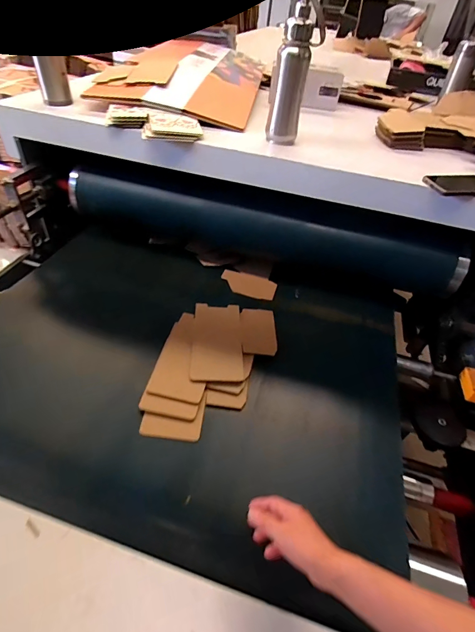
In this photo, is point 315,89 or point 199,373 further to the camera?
point 315,89

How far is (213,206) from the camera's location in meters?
0.97

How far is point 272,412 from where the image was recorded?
736 mm

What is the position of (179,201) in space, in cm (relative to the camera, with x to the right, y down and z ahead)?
(-16.8, -33.0, 99.4)

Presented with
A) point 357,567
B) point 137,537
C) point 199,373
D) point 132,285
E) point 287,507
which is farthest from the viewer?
point 132,285

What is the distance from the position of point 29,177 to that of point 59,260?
24.2 centimetres

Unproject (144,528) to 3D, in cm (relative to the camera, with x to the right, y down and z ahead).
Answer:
(-15.2, 34.5, 56.9)

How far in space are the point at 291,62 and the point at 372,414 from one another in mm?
763

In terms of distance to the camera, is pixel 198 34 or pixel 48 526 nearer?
pixel 48 526

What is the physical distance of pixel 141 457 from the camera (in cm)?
63.1

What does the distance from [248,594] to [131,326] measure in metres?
0.58

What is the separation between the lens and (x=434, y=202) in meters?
0.72

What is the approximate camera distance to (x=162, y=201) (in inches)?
39.60

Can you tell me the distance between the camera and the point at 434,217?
29.43 inches

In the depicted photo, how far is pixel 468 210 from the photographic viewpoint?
2.368 ft

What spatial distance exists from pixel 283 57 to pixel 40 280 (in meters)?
0.84

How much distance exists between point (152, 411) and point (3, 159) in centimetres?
108.1

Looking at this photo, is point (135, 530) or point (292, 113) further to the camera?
point (292, 113)

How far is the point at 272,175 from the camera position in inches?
31.29

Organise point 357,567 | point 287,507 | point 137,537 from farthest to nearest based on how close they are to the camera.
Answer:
point 137,537 → point 287,507 → point 357,567

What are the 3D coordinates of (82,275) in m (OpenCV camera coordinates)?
(-0.459, -0.120, 1.017)

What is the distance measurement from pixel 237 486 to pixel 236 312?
0.43m

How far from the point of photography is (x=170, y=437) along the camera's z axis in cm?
65.6
